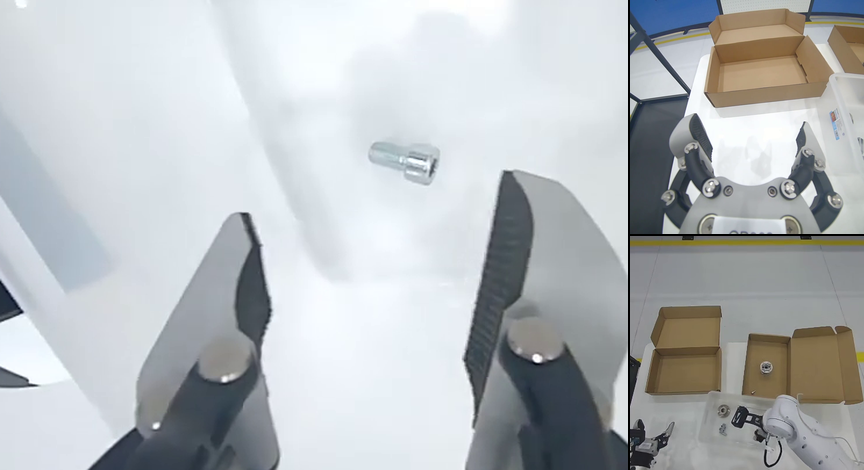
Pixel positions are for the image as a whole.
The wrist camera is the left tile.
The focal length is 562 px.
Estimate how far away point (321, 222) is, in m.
0.216
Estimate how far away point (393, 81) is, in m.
0.181
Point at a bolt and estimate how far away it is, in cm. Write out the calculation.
Position in the image: (407, 157)
Endpoints: (369, 160), (436, 166)
Size in the image = sqrt((436 - 369)**2 + (166 - 160)**2) = 67 px
Real size ~ 2.4 cm
Distance = focal length * real size / size in the image = 562 * 2.4 / 67 = 20.1 cm
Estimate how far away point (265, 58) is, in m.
0.186
